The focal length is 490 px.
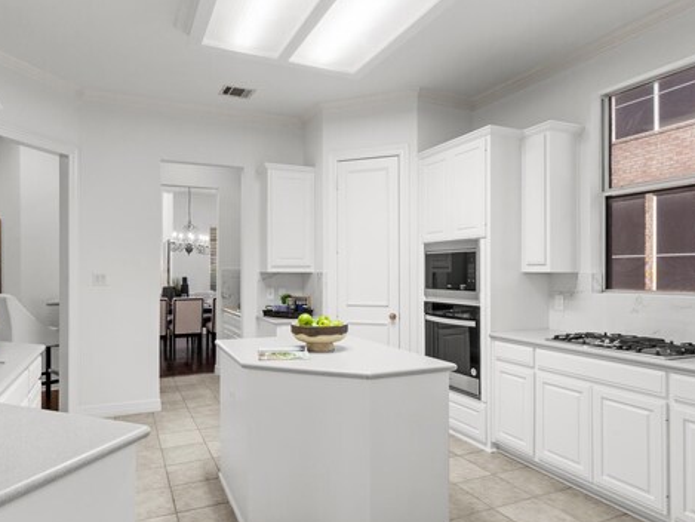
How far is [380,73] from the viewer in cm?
395

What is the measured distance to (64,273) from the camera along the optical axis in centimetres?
401

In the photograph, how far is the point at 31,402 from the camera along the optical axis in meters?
2.44

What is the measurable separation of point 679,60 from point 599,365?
1.90 metres

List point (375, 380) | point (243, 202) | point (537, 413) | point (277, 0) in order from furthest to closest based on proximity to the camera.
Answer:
point (243, 202) > point (537, 413) > point (277, 0) > point (375, 380)

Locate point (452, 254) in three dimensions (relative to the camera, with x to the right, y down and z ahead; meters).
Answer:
(0.83, -0.05, 3.92)

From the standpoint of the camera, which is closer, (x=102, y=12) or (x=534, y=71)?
(x=102, y=12)

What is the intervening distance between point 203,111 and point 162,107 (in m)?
0.39

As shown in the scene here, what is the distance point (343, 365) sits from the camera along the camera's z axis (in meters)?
2.22

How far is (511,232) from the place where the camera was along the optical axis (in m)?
3.70

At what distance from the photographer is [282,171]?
4.62m

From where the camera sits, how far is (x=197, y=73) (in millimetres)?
3833

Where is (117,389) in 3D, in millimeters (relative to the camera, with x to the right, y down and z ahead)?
(-2064, 1150, 4203)

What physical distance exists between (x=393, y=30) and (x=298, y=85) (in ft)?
4.86

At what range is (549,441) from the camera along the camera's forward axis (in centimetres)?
314

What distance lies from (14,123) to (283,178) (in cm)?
221

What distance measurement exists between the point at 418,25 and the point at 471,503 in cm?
267

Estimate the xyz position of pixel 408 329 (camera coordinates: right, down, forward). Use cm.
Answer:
(52, 60, 426)

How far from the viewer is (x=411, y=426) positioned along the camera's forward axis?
2.18 metres

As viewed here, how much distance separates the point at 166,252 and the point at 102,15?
6884 mm

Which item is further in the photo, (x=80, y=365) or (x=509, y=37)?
(x=80, y=365)

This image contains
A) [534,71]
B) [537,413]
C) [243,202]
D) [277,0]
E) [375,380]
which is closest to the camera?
[375,380]

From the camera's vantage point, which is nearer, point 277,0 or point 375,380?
point 375,380
